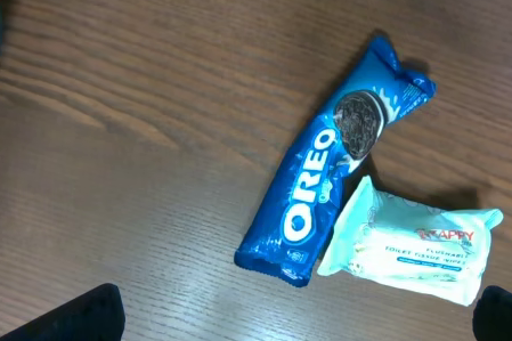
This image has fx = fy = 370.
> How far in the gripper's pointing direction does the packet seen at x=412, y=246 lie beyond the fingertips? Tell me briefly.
Looks like 142 mm.
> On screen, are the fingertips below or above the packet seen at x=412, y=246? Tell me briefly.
The fingertips appear below the packet seen at x=412, y=246 in the image.
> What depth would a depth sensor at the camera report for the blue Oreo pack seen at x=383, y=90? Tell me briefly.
It's about 262 mm away.
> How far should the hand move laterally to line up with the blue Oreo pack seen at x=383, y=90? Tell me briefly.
Maybe 61 mm to the right.
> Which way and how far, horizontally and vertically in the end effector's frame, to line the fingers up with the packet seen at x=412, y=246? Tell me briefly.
It's 81 mm to the right and 88 mm down.
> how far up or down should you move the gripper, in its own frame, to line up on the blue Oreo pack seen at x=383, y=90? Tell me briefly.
A correction of 11 mm up.
